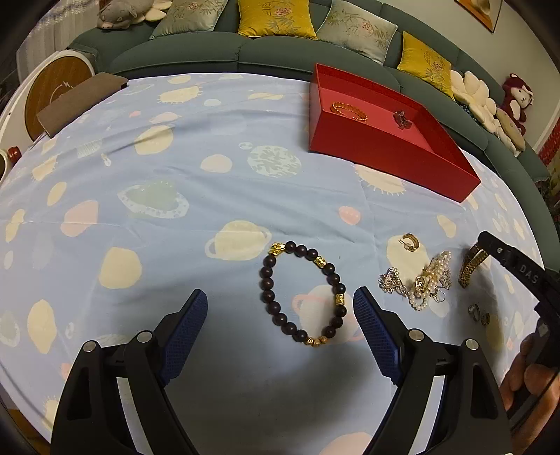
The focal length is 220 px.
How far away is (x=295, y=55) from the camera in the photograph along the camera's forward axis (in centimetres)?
64.1

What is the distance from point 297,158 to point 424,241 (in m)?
0.151

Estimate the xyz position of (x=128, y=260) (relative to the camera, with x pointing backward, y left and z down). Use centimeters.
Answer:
(-12.4, 10.7, 1.8)

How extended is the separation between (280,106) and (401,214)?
0.209m

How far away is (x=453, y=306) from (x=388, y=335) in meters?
0.140

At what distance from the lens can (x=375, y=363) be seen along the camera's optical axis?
0.117 metres

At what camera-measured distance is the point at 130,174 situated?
0.536 feet

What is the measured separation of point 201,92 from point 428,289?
0.376 metres

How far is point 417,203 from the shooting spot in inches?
8.08

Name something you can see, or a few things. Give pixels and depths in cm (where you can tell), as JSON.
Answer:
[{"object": "gold earring", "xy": [410, 242], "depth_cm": 17.6}, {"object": "dark bead bracelet", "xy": [302, 292]}, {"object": "blue planet-print cloth", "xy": [174, 209], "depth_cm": 15.3}, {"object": "brown flat box", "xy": [81, 102]}]

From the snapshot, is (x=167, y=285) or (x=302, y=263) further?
(x=302, y=263)

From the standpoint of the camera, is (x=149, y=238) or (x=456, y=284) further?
(x=456, y=284)

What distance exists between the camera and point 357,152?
20.6cm

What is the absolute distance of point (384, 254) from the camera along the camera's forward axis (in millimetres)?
163

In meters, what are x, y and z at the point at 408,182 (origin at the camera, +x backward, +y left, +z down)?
(-0.223, -0.153, -0.063)

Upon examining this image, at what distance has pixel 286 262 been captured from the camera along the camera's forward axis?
0.147 metres

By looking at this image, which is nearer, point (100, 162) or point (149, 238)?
point (149, 238)

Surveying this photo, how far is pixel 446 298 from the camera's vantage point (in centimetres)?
15.0
